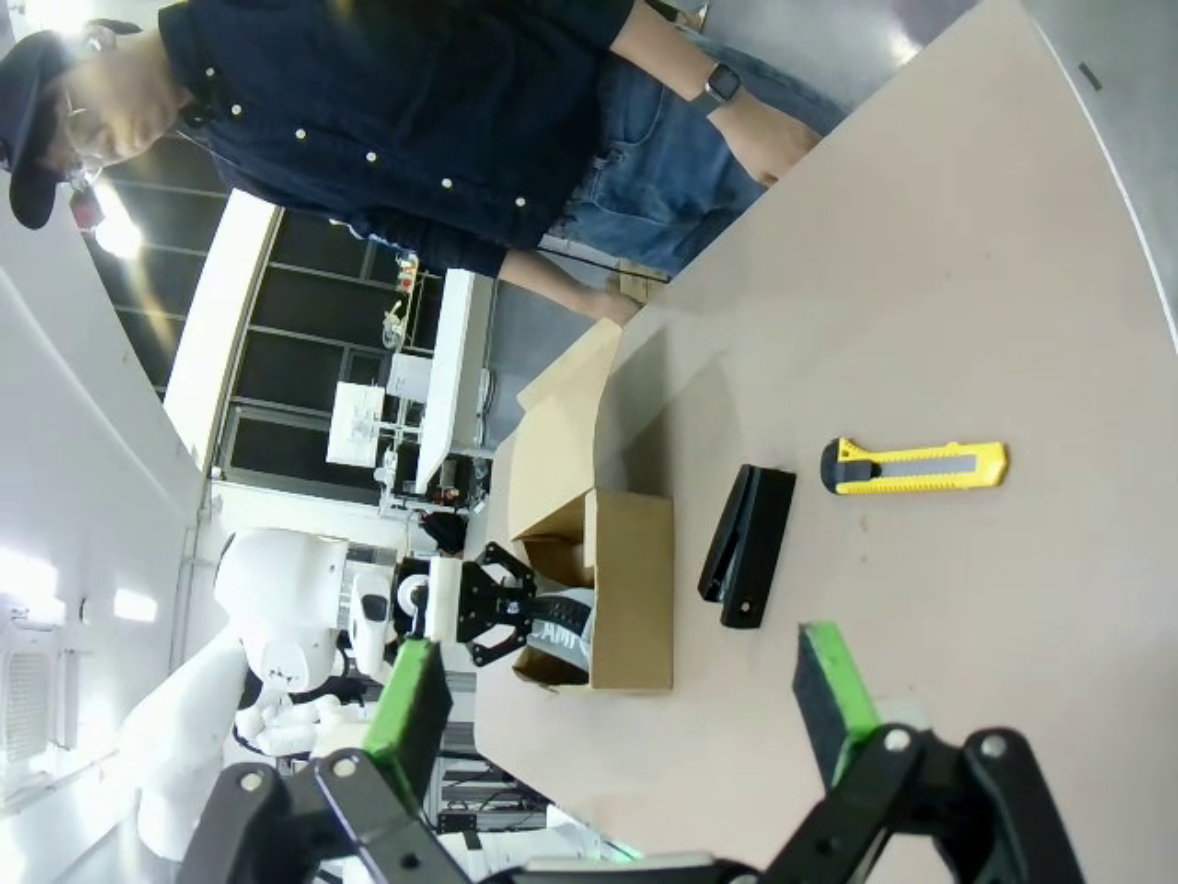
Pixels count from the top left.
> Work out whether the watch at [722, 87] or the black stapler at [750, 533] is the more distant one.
the watch
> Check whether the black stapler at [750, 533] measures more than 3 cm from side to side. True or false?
true
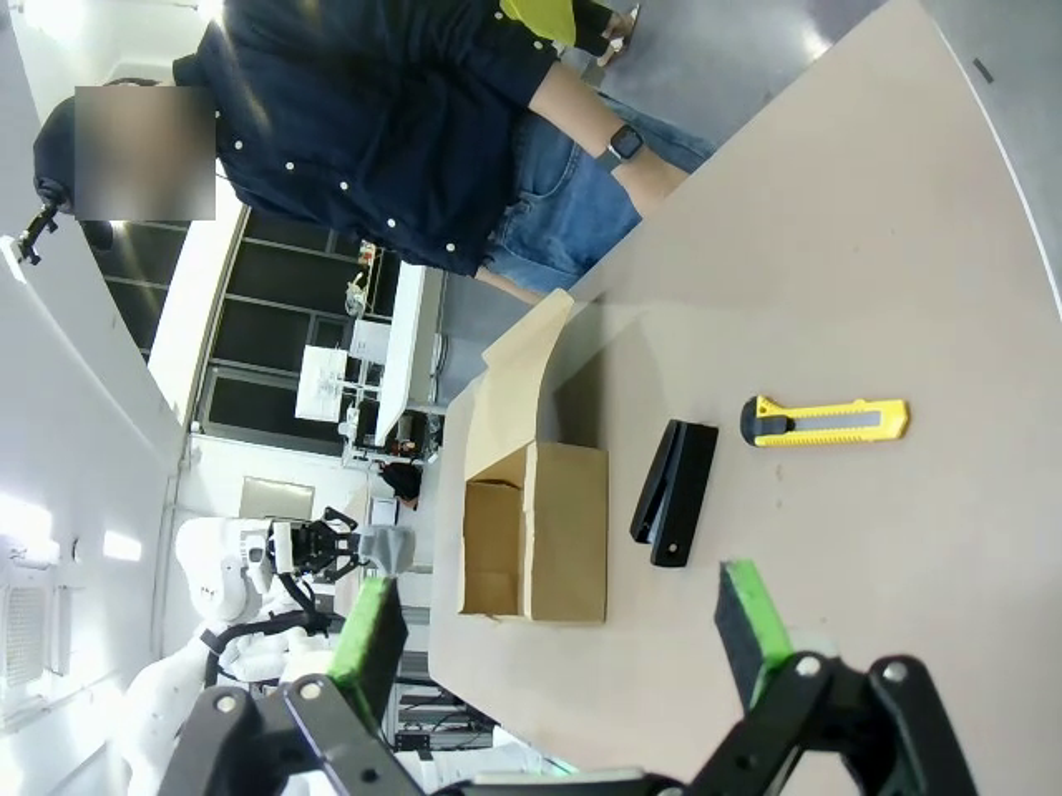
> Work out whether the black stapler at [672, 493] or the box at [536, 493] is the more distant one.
the box
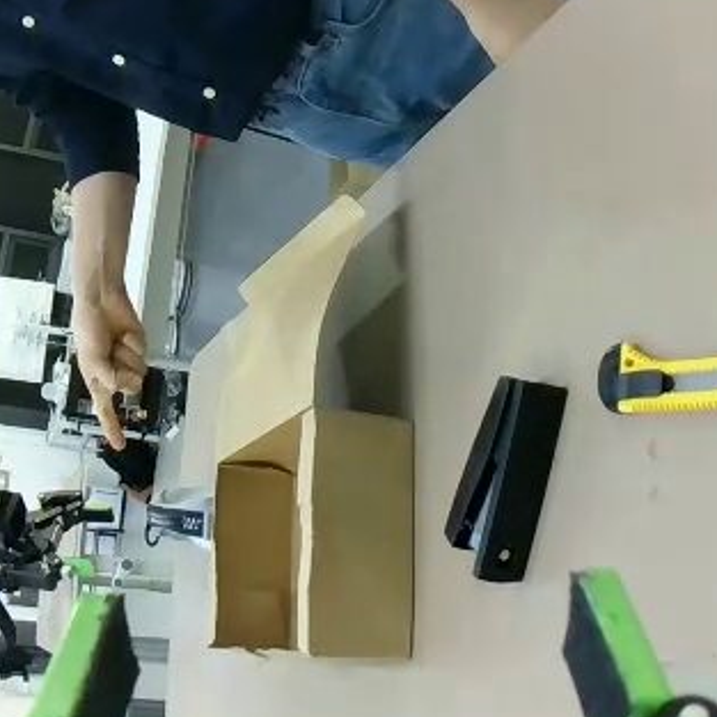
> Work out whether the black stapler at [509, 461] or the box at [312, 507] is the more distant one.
the box
